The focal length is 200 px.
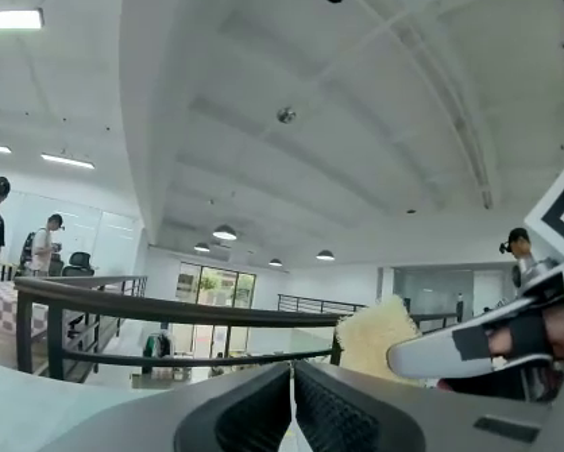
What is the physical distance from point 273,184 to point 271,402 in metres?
4.55

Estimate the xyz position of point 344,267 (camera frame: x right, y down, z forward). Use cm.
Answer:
(197.2, 127.6, 607.3)

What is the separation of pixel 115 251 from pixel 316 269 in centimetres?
544.9

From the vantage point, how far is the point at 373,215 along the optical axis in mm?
5376

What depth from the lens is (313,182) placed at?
437.0cm

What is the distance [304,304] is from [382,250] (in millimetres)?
2873

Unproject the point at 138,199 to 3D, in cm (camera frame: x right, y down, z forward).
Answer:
(-208.9, -46.3, 269.9)

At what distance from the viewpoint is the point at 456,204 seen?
4058mm

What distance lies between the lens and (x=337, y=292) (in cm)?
582.2

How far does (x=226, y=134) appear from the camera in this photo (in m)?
3.29

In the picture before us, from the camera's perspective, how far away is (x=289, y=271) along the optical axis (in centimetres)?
635.2

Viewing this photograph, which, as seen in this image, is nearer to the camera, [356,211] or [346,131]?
[346,131]

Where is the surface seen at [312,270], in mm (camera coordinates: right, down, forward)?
(972, 1410, 6318)

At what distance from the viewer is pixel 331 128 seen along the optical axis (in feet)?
9.90

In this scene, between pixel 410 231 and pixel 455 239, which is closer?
pixel 455 239

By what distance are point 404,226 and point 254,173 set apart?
4.14 meters

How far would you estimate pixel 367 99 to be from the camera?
2.42 metres

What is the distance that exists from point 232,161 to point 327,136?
70.99 inches

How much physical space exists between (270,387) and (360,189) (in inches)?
185.38

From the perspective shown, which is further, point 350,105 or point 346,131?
point 346,131

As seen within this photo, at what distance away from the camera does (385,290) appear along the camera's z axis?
5.34 metres

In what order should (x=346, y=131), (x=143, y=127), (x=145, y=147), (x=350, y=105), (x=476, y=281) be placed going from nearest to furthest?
(x=143, y=127) < (x=145, y=147) < (x=350, y=105) < (x=346, y=131) < (x=476, y=281)

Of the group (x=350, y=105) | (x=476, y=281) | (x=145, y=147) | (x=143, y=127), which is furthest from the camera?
(x=476, y=281)
